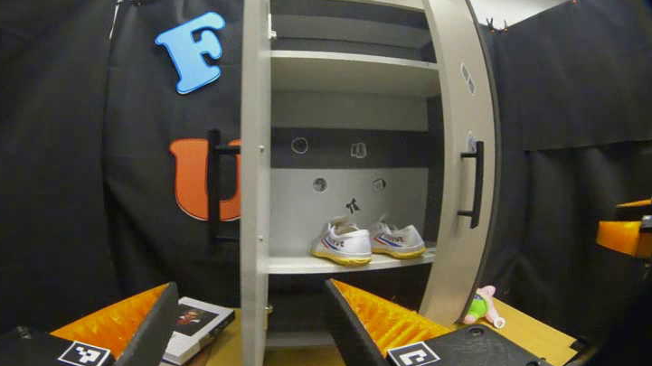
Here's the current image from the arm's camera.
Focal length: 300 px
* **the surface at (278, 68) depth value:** 51.5 cm
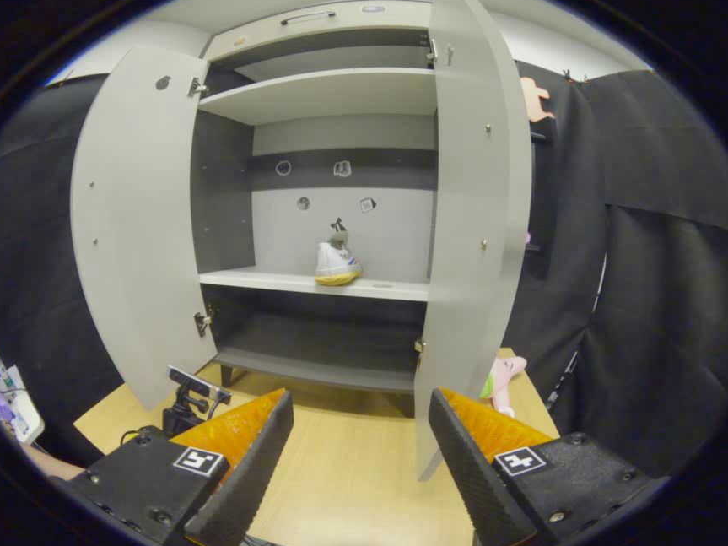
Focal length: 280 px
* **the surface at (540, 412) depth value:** 50.4 cm
